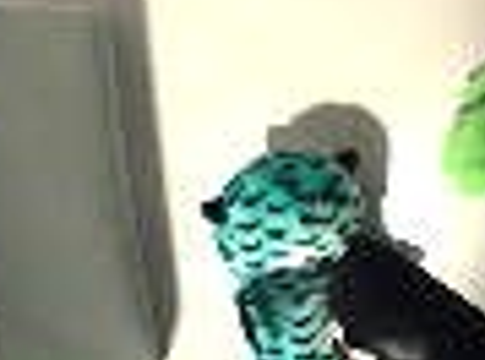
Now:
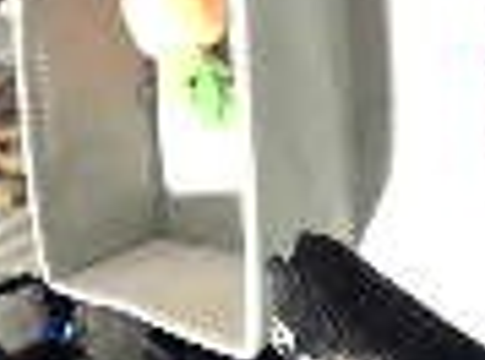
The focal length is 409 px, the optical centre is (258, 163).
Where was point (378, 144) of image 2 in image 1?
[167, 272]
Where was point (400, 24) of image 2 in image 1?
[173, 160]
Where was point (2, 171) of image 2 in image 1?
out of view
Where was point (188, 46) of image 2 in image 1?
out of view
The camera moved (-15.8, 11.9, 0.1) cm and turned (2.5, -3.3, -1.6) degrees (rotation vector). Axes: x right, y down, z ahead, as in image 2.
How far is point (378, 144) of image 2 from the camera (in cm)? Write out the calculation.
Match in image 1: (167, 272)
Lens distortion: small
With the camera's turn undone = (167, 272) rotated by (-2.5, 3.3, 1.6) degrees = (187, 288)
Shift in x = 187 - 378 = -191 px
Pixels from centre = 187 - 258 = -71 px
Depth = (focal length * move right - pixels from centre * move ahead) / shift = (409 * (-15.8) - (-71) * 0.1) / (-191) = (-6462.2 - (-7.1)) / (-191) = -6455.1 / (-191) = 33.8 cm
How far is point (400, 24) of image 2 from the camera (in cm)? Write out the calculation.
Match in image 1: (173, 160)
Lens distortion: too large to triangulate
Estimated depth ~ 30.4 cm
